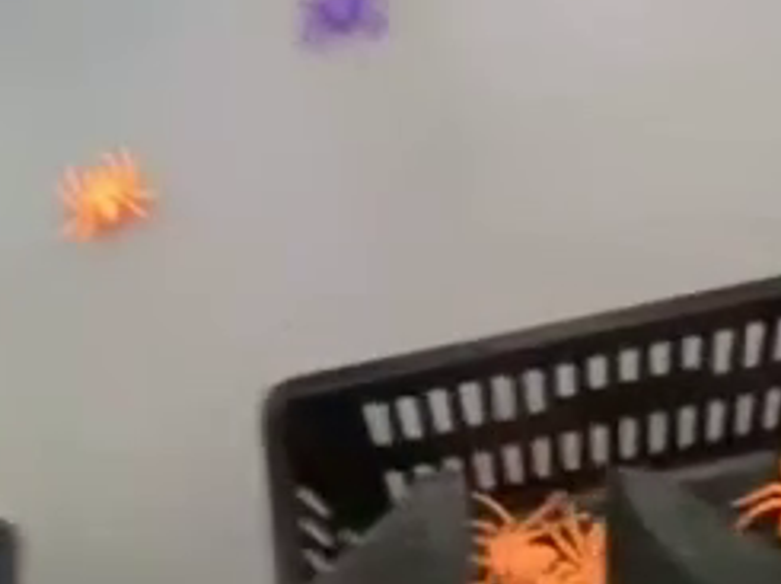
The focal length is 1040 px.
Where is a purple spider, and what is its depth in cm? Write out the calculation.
Location: (336, 7)
Edges: (304, 18), (383, 7)
Span in pixels = sqrt((383 - 304)^2 + (18 - 7)^2) = 80 px
Physical span: about 2.8 cm
Distance from the camera = focal length * physical span / span in pixels = 1040 * 2.8 / 80 = 36.4 cm
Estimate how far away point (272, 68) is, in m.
0.347
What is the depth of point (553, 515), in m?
0.246
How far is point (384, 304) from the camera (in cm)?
29.1
